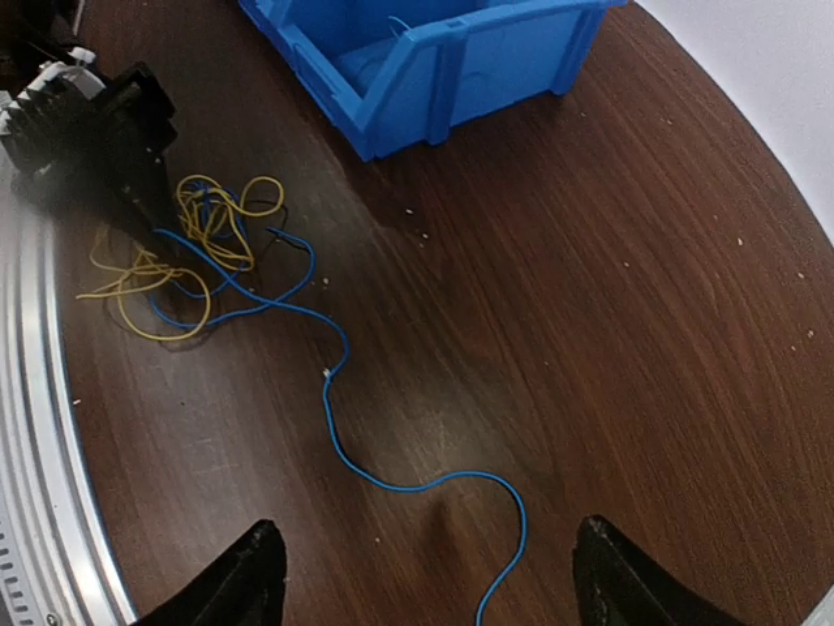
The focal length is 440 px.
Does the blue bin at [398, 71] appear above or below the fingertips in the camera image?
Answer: The blue bin at [398, 71] appears above the fingertips in the camera image.
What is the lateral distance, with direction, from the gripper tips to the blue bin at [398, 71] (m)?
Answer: 0.017 metres to the left, more or less.
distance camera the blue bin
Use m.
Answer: I'd estimate 0.226 metres.
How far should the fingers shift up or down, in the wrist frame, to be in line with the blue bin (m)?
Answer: Move 0.120 metres up.
